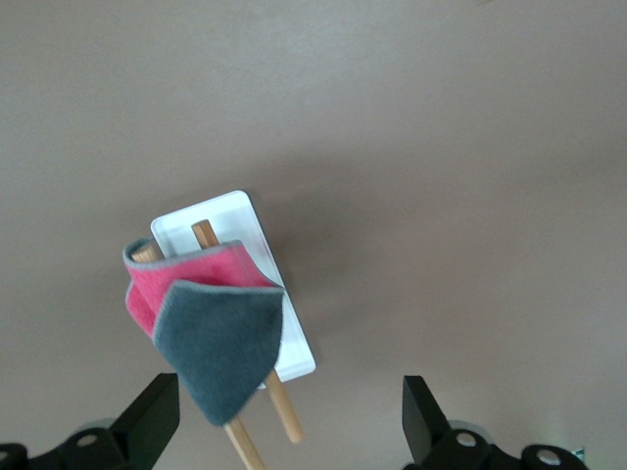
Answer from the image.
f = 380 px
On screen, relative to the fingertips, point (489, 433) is lower.
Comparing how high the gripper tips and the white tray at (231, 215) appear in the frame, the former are lower.
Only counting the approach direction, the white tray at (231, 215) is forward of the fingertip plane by 240 mm.
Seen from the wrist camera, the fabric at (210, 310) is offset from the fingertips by 72 mm left.
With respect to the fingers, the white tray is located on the left.
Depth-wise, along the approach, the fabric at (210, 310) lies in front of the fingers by 127 mm.
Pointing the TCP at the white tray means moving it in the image up.
